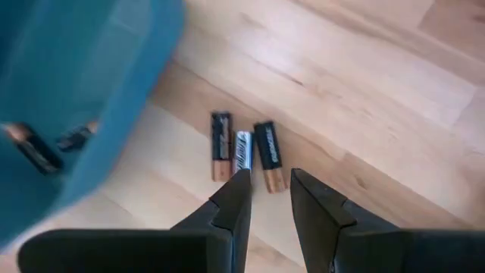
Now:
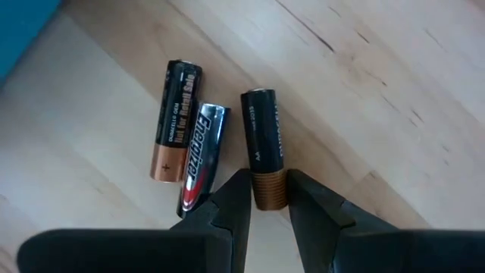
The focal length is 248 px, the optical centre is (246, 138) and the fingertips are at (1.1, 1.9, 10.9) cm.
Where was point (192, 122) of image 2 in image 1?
[233, 144]
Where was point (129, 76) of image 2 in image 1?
[190, 126]
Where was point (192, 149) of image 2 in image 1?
[237, 159]
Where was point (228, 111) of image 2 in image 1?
[252, 134]
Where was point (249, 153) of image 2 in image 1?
[261, 159]
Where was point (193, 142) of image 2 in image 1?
[237, 155]
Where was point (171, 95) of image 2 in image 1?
[216, 131]
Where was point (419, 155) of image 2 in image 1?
[376, 137]
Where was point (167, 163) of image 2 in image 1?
[221, 171]
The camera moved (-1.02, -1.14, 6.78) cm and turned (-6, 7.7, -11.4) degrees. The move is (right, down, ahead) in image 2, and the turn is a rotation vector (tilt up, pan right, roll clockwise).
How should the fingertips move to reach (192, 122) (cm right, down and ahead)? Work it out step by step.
Same point in image 1: (233, 144)
Lens distortion: small, but the shift is too small to rely on once the turn is undone
Estimated depth ≈ 9.9 cm
Right of the camera = (x - centre x) * depth / focal length = (192 - 246) * 9.9 / 248 = -2.2 cm
Down from the camera = (y - centre y) * depth / focal length = (122 - 138) * 9.9 / 248 = -0.6 cm
Offset = (right, down, depth) - fingertips = (-2.2, -0.6, 9.9) - (1.1, 1.9, 10.9) = (-3.3, -2.5, -1.0) cm
Between the fingers? no
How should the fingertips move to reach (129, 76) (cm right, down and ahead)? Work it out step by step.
Same point in image 1: (190, 126)
Lens distortion: small
With the camera's turn undone = (190, 126) rotated by (6, -7.7, 11.4) degrees = (159, 84)
Shift in x = 159 - 129 = 30 px
Pixels from centre = 159 - 246 = -87 px
Depth = (focal length * move right - pixels from centre * move ahead) / shift = (248 * (-1.02) - (-87) * 6.78) / 30 = (-252.96 - (-589.86)) / 30 = 336.9 / 30 = 11.2 cm
Right of the camera = (x - centre x) * depth / focal length = (129 - 246) * 11.2 / 248 = -5.3 cm
Down from the camera = (y - centre y) * depth / focal length = (76 - 138) * 11.2 / 248 = -2.8 cm
Offset = (right, down, depth) - fingertips = (-5.3, -2.8, 11.2) - (1.1, 1.9, 10.9) = (-6.4, -4.7, 0.3) cm
Between the fingers? no
